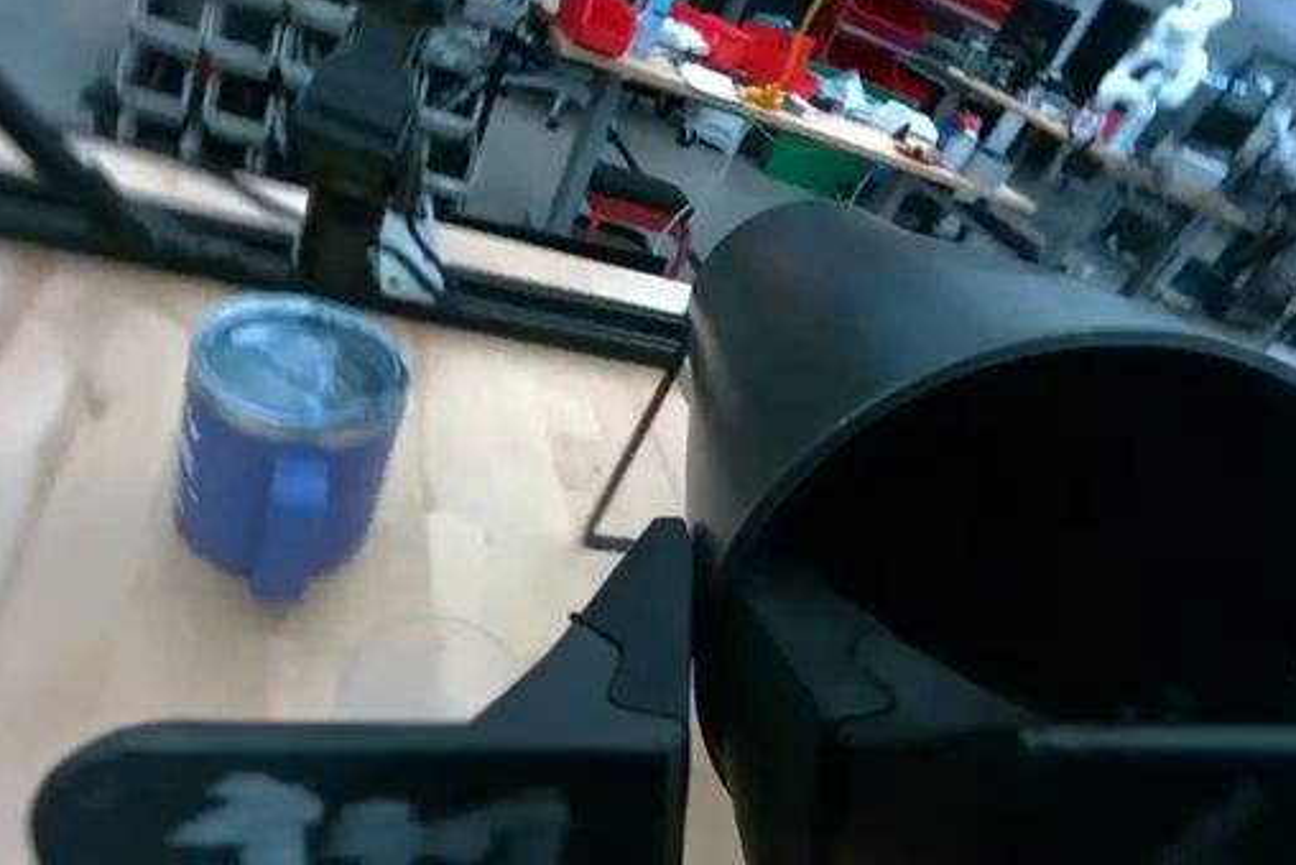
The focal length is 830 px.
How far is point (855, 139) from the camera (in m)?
2.569
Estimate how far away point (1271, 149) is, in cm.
407.3
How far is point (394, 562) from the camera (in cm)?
44.4
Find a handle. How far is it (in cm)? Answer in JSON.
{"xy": [299, 486], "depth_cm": 35.0}
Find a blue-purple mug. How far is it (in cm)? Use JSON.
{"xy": [299, 368], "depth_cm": 38.4}
